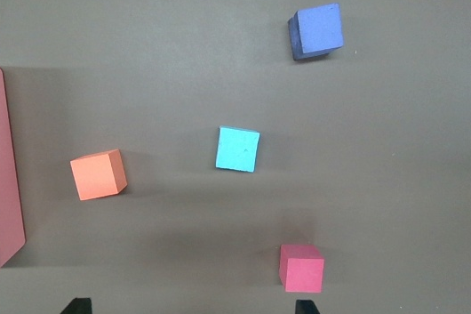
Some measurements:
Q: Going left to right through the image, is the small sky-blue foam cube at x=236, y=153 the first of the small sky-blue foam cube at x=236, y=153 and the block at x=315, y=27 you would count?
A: yes
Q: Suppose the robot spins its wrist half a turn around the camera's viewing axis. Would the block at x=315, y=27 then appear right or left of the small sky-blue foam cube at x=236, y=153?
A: left
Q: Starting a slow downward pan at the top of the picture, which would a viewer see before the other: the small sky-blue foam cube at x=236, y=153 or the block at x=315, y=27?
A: the block
